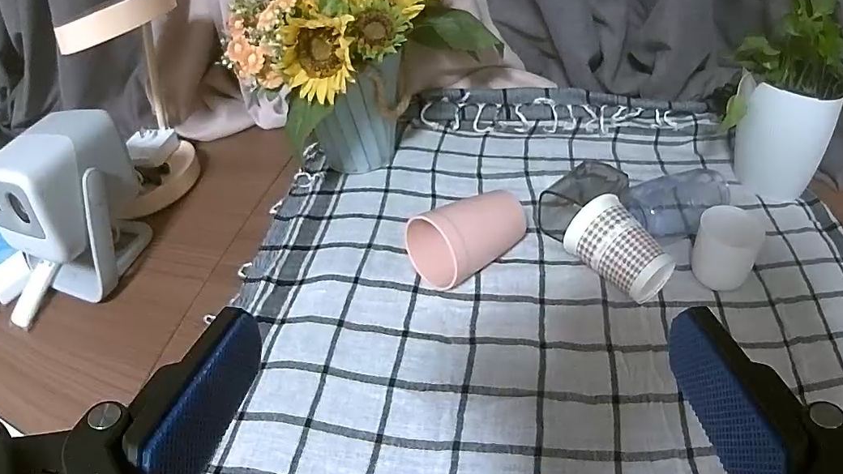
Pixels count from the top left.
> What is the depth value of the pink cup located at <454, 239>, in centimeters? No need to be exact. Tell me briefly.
I'd say 42 cm.
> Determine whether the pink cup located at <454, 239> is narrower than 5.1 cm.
no
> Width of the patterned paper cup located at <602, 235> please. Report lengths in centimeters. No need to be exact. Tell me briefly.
Close to 6 cm.
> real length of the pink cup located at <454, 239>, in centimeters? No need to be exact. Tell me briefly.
I make the pink cup located at <454, 239> about 12 cm.
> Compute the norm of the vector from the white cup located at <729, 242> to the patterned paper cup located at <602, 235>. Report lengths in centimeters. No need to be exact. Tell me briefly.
Best guess: 12 cm.
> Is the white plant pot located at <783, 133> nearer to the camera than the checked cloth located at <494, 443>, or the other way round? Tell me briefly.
The nearer one is the checked cloth.
